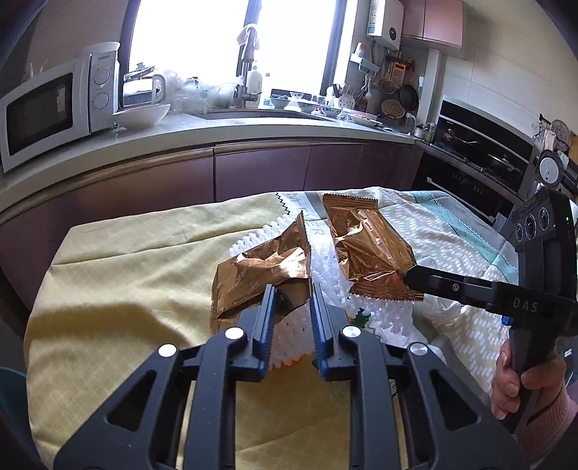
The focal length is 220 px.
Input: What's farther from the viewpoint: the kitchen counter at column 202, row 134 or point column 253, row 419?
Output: kitchen counter at column 202, row 134
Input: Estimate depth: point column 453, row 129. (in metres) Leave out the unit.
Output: 1.311
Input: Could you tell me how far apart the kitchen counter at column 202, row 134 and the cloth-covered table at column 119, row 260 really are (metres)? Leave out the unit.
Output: 0.367
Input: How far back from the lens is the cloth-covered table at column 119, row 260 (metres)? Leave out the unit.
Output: 0.201
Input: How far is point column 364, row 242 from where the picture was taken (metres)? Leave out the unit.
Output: 0.160
